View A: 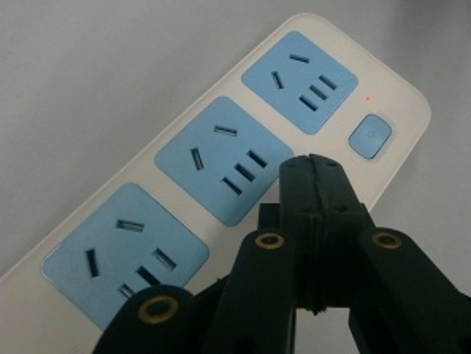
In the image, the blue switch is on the right.
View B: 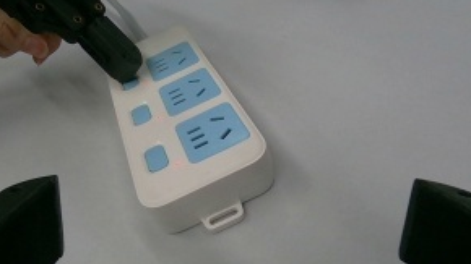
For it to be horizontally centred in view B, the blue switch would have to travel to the right.
